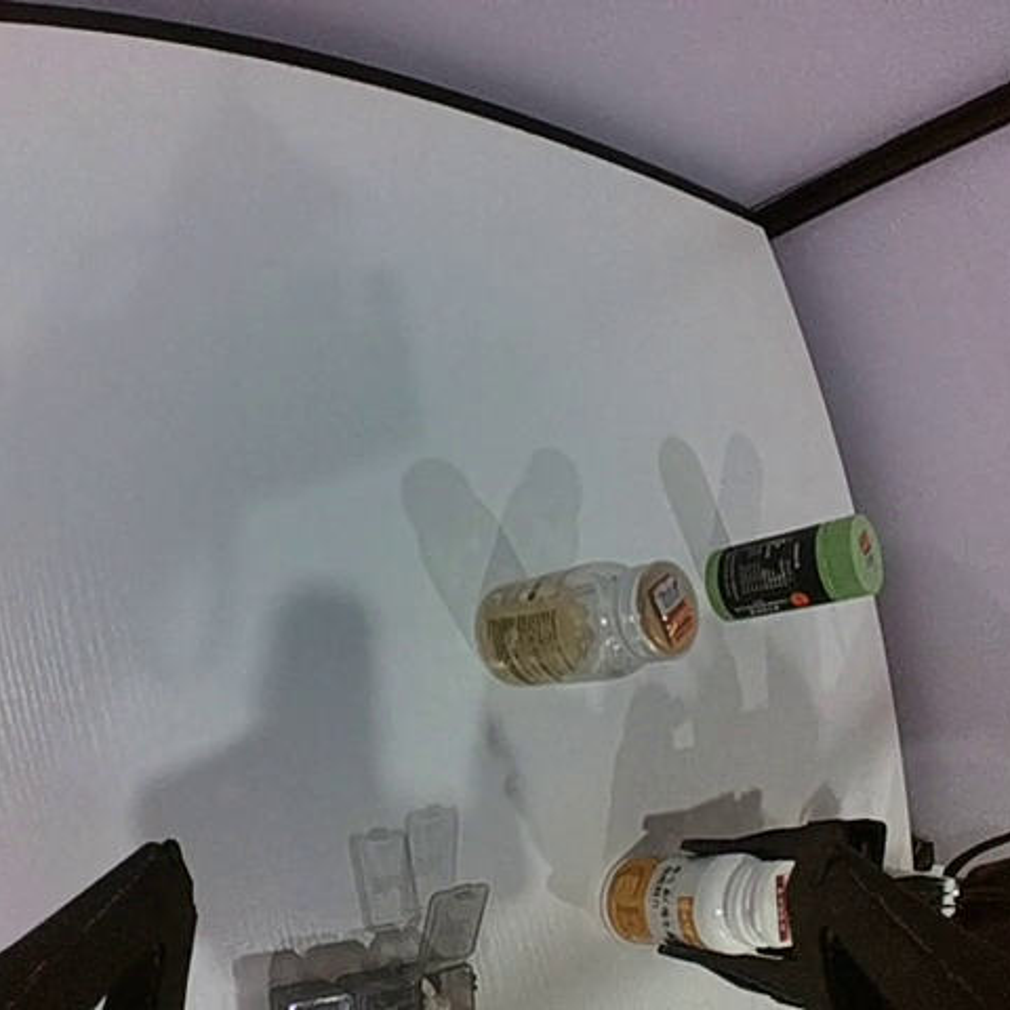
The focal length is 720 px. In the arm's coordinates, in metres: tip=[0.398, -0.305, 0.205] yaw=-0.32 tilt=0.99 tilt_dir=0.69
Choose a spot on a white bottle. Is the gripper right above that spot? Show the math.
White bottle: pixel (718, 903)
Where the gripper would land: (160, 812)
Gap right in the image ≈ 0.219 m
Gap up in the image ≈ -0.048 m
Image right, in the arm's axes = (cos(yaw), sin(yaw)) = (cos(-0.32), sin(-0.32)) = (0.949, -0.315)
Image up, in the arm's axes = (-sin(yaw), cos(yaw)) = (0.315, 0.949)
Move = gap right * image right + gap up * image up = 0.219 * (0.949, -0.315) + (-0.048) * (0.315, 0.949) = (0.193, -0.115) m
Goal = tip + move = (0.398, -0.305) + (0.193, -0.115) = (0.591, -0.420) m
Distance to move = sqrt(0.193^2 + (-0.115)^2) = 0.225 m
Lined up (within 0.02 m)? 0.225 >= 0.02, so no
